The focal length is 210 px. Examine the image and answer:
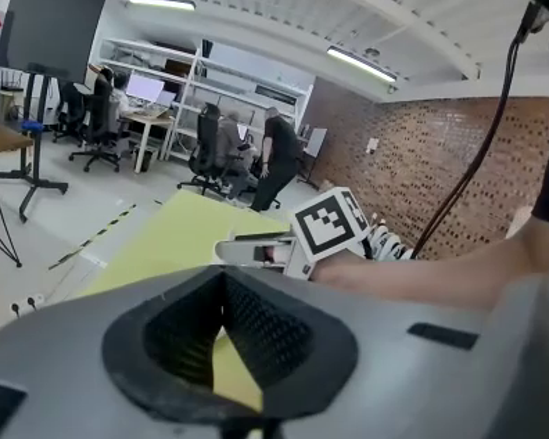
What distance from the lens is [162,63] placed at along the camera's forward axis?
9.919 ft

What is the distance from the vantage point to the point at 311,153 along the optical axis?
5629mm

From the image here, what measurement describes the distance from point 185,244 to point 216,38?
13.050 feet

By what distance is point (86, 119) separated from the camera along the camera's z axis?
147.4 cm

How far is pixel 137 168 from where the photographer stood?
2.173 m

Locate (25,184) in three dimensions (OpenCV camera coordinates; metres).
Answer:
(-2.009, -0.146, 0.959)

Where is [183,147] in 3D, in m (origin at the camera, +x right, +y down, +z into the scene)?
(-1.559, -1.232, 3.246)

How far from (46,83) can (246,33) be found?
3.311m

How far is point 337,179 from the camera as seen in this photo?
485.3 centimetres

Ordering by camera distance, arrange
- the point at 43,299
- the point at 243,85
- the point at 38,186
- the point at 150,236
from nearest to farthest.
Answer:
the point at 150,236 → the point at 43,299 → the point at 38,186 → the point at 243,85

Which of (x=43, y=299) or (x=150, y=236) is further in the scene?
(x=43, y=299)

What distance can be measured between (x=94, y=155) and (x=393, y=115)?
15.887 feet

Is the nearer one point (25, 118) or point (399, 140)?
point (25, 118)

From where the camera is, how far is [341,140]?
5.049 m

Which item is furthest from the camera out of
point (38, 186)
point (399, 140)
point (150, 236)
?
point (399, 140)

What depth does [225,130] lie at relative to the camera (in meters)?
2.208

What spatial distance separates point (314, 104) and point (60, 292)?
771.9cm

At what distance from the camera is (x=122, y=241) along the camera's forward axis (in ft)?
4.098

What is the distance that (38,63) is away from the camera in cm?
50.0

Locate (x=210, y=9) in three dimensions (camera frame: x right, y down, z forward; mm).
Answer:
(-848, -3379, 2196)

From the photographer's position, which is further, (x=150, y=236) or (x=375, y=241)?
(x=375, y=241)

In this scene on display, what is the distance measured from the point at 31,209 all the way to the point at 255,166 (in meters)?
2.772

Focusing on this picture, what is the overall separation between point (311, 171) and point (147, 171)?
4597mm
